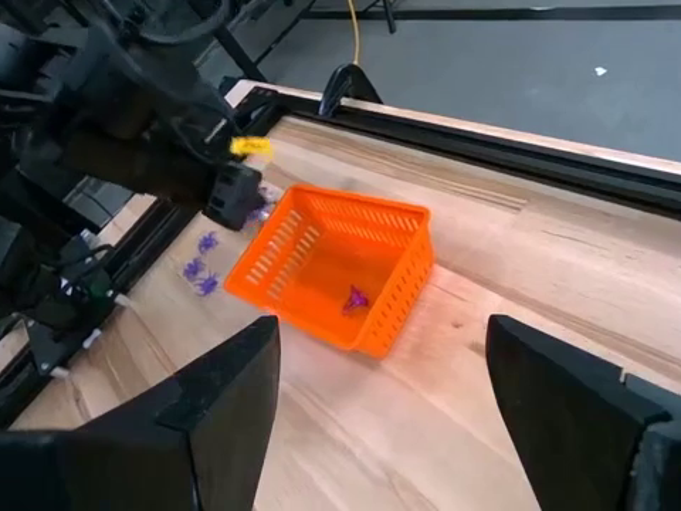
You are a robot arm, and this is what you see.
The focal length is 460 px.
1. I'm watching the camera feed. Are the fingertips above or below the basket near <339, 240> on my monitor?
In the photo, the fingertips are below the basket near <339, 240>.
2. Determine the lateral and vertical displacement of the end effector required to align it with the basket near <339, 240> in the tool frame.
Aligning the claw with the basket near <339, 240> in the end effector's frame takes 1.7 cm to the left and 8.0 cm down.
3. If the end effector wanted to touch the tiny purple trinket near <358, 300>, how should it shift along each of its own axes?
In the end effector's own frame, reaching the tiny purple trinket near <358, 300> takes a move of 0.1 cm to the left, 11.1 cm down and 24.3 cm forward.
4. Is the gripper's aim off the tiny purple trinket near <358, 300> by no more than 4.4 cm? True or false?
False
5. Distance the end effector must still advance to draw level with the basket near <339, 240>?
30.4 cm or so.
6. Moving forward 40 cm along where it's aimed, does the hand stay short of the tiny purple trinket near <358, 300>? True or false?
False
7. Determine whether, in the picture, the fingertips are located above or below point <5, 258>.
In the picture, the fingertips are below point <5, 258>.
